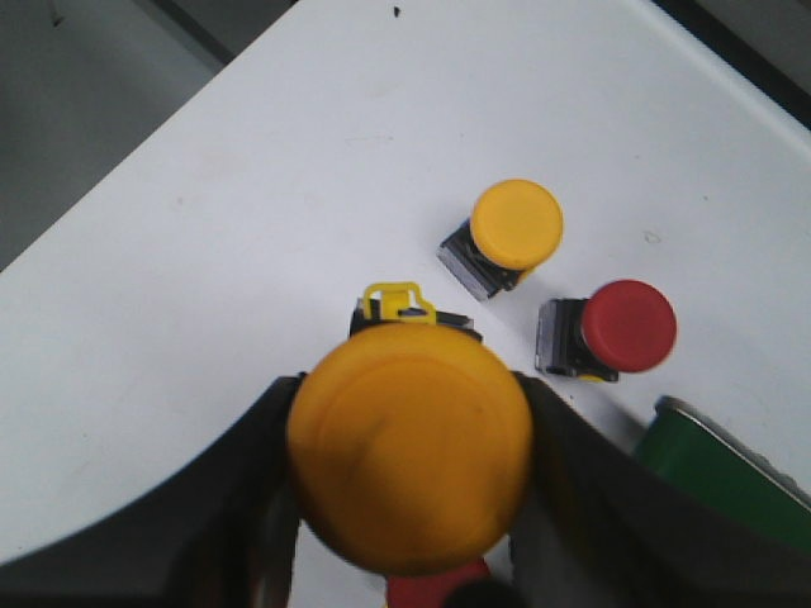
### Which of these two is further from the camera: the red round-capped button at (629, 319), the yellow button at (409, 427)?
The more distant is the red round-capped button.

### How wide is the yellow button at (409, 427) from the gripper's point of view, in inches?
roughly 1.6 inches

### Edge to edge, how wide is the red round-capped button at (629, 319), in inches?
Close to 1.4 inches.

